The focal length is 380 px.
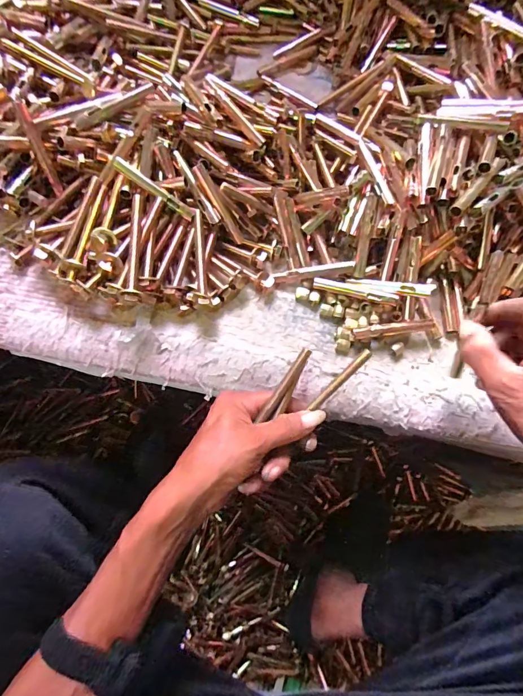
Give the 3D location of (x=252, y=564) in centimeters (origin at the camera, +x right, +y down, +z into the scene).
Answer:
(-1.6, 38.2, 67.5)

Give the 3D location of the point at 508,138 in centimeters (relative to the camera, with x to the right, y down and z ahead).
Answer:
(24.8, -21.1, 38.4)

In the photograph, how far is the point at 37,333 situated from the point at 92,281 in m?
0.079

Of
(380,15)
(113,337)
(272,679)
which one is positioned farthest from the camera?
(272,679)

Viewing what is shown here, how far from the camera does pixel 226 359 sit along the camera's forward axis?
14.83 inches

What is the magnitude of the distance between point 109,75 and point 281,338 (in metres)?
0.353

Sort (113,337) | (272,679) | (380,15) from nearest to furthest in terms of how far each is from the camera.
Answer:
(113,337) < (380,15) < (272,679)

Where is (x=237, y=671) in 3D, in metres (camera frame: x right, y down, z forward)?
(-0.042, 0.566, 0.668)

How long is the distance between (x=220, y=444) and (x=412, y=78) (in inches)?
19.67

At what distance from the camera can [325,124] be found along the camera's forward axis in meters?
0.427

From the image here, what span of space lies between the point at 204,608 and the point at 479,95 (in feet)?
2.797

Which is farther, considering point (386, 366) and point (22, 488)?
point (22, 488)

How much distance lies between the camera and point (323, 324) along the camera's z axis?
1.312ft

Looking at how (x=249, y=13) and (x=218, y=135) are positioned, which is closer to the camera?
(x=218, y=135)

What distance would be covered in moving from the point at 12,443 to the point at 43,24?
638mm

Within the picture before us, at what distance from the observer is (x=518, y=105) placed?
0.370 meters

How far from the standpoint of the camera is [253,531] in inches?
26.93

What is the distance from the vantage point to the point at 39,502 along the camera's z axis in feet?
2.349

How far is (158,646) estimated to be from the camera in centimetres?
64.9

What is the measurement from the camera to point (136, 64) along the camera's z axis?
46.0 cm

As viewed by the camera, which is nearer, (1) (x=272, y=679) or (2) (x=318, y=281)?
(2) (x=318, y=281)

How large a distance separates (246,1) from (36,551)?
952mm

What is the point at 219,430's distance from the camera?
1.024ft
